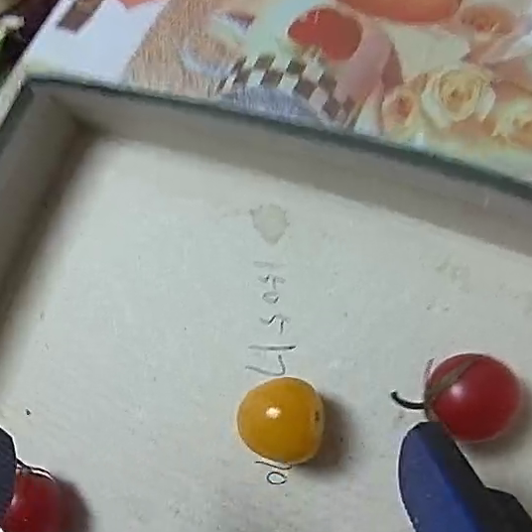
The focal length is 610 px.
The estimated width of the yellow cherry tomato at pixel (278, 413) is 2.2 centimetres.
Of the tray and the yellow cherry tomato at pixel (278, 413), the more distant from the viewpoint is the tray.
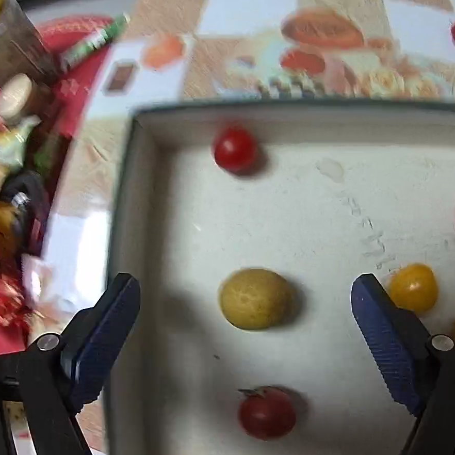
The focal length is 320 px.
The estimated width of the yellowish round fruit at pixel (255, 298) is 2.7 centimetres.
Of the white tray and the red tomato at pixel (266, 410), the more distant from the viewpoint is the white tray.
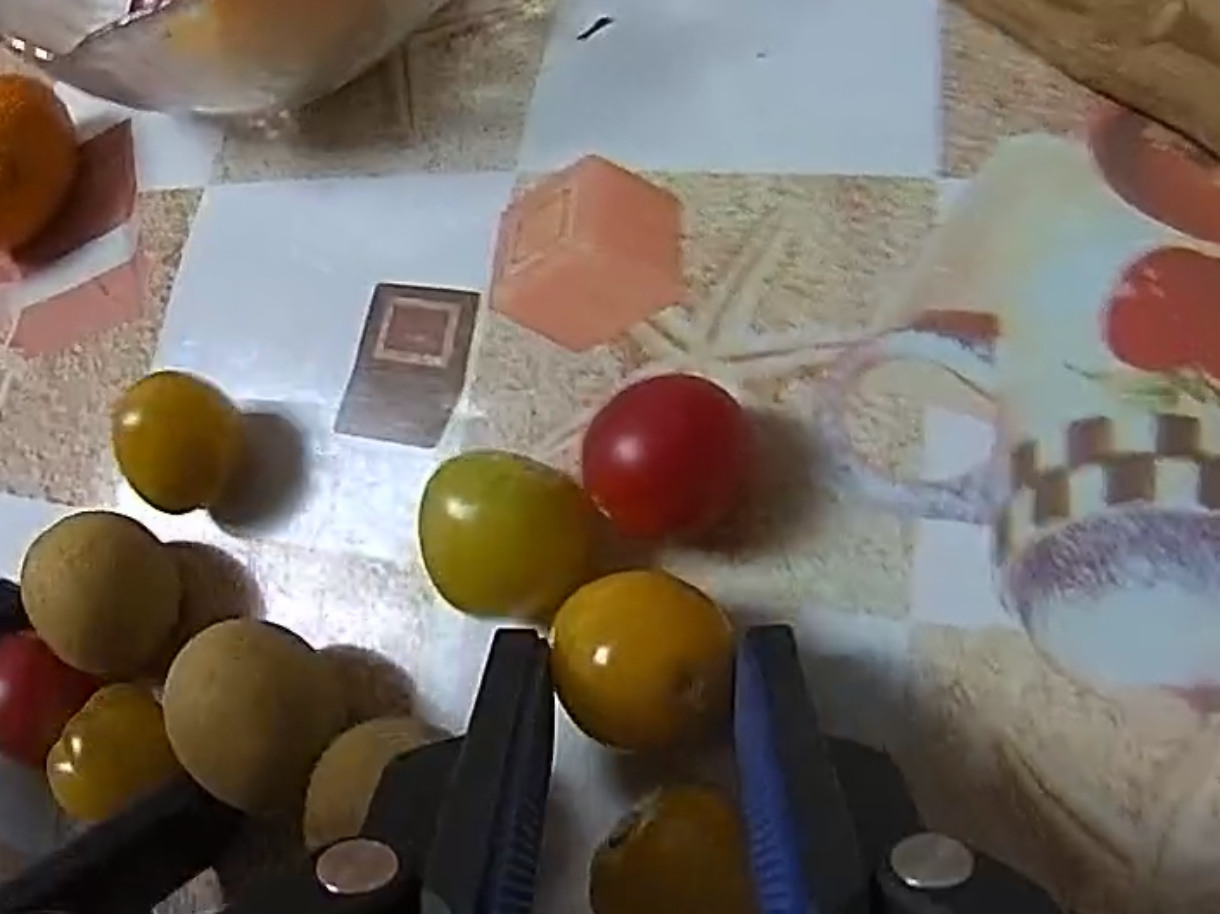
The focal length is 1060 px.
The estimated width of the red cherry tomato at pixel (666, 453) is 2.0 centimetres.
